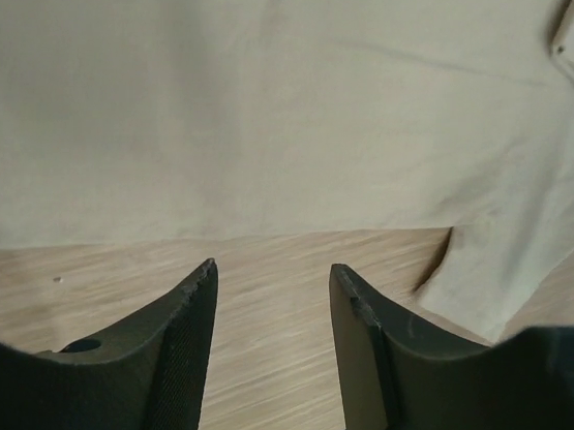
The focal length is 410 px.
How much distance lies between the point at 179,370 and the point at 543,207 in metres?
0.392

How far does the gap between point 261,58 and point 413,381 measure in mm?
188

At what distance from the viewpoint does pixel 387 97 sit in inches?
9.98

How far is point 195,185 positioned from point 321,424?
11.28 inches

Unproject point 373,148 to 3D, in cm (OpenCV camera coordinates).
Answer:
(5.7, -4.4, 26.7)

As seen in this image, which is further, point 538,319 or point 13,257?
point 538,319

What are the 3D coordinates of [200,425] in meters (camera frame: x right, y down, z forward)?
(-0.070, 0.168, 0.320)

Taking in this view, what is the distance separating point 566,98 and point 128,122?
32.8 centimetres

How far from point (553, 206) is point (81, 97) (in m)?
0.405

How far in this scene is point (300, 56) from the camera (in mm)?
219

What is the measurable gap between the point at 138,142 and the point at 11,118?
0.178ft

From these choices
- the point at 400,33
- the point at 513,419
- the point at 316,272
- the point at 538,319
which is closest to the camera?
the point at 513,419

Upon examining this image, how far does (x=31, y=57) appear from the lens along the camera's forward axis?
6.77 inches

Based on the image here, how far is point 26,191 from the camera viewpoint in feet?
0.636

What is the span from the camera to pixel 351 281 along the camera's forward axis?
0.399ft

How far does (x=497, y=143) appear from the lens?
313mm

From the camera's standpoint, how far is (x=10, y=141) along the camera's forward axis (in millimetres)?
182

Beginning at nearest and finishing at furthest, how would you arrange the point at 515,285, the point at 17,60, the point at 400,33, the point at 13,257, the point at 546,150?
the point at 17,60 < the point at 13,257 < the point at 400,33 < the point at 546,150 < the point at 515,285

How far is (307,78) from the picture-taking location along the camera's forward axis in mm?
226

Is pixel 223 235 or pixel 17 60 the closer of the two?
pixel 17 60

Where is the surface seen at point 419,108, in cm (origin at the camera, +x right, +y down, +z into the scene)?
(8.7, -7.0, 26.7)

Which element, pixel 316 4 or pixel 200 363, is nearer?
pixel 200 363

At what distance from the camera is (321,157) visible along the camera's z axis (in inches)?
9.98
